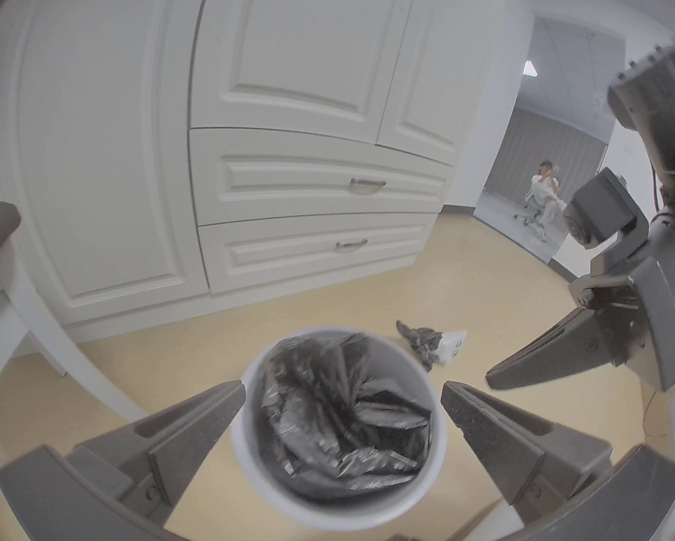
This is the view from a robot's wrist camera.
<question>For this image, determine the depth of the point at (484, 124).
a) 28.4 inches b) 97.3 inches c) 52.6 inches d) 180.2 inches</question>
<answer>c)</answer>
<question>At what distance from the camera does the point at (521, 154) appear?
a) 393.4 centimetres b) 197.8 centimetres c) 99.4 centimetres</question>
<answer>a)</answer>
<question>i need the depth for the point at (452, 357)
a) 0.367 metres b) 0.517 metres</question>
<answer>b)</answer>
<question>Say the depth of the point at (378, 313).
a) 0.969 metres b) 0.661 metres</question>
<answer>b)</answer>
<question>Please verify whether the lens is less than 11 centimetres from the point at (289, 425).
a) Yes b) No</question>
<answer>b)</answer>
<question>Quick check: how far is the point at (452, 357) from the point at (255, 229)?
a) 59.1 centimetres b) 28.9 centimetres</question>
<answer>a)</answer>
